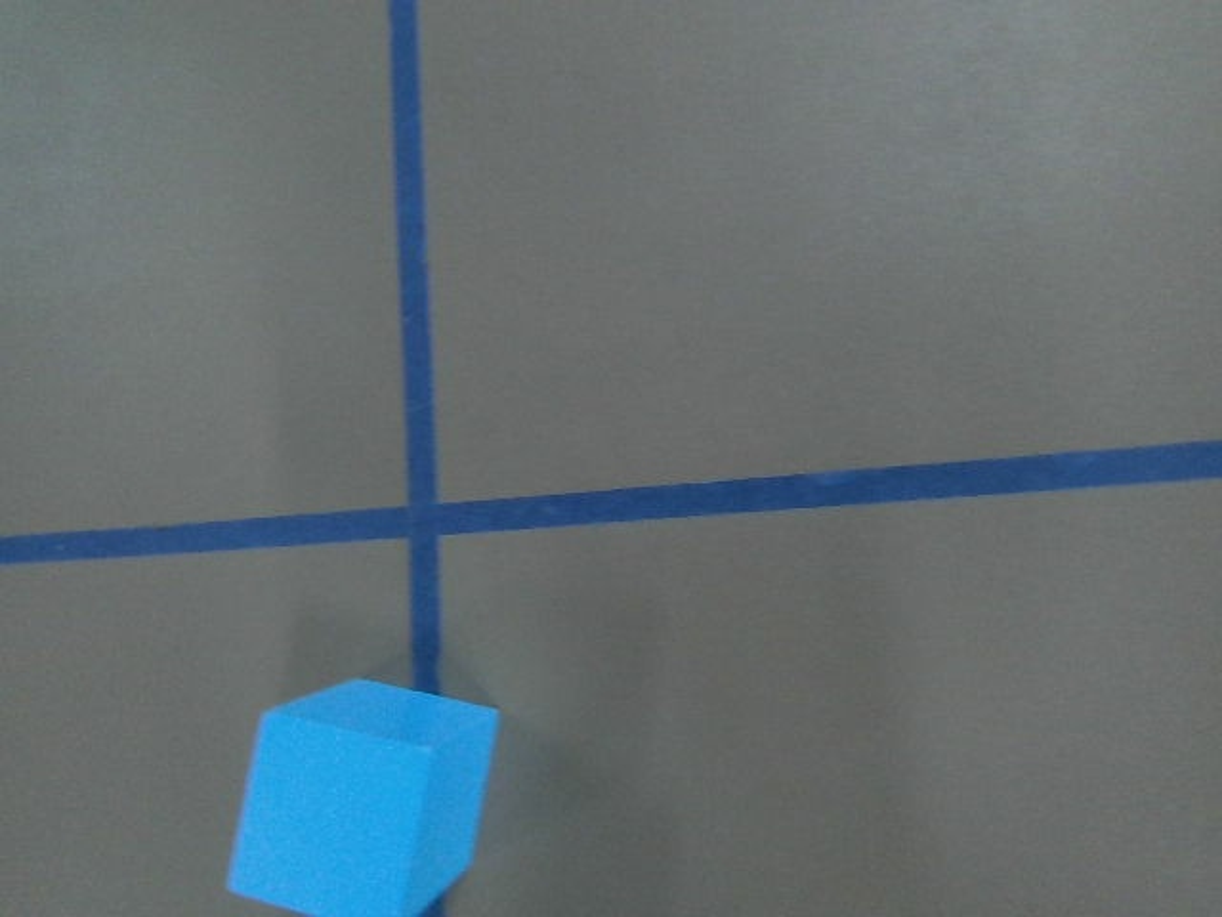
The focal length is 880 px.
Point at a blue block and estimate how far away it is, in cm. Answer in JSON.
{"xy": [367, 778], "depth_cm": 22.2}
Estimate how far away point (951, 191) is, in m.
0.251
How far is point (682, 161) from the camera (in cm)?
26.9
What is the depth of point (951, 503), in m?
0.246
